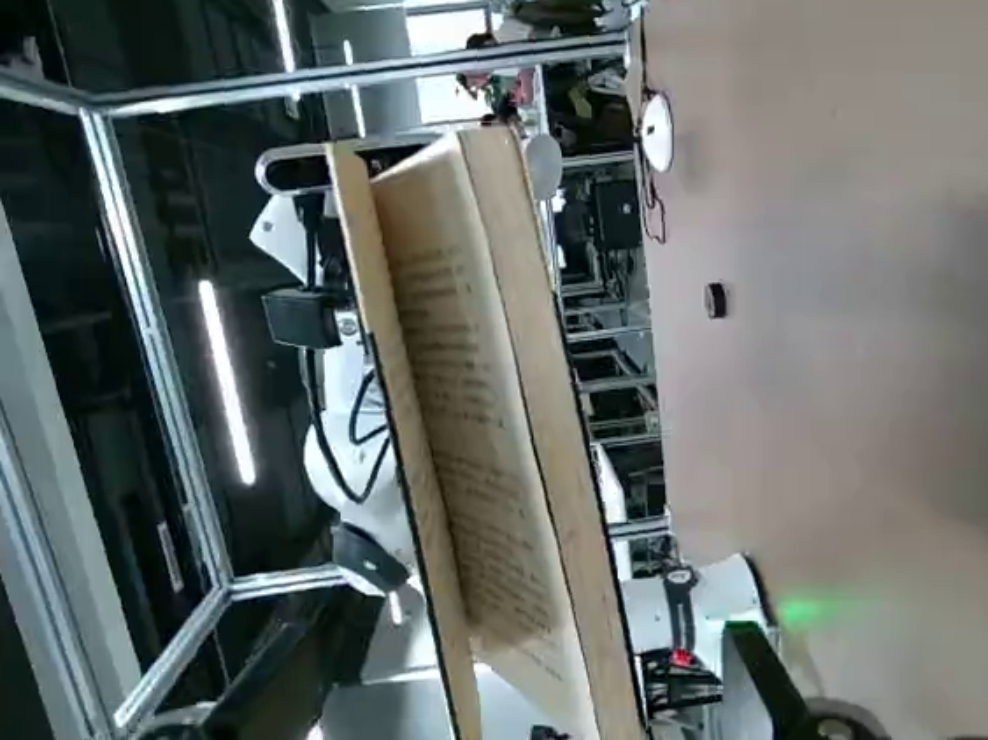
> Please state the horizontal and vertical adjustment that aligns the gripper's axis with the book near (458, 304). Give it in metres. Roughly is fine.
It's 0.02 metres to the left and 0.07 metres up.
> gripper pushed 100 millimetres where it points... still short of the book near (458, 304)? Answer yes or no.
No
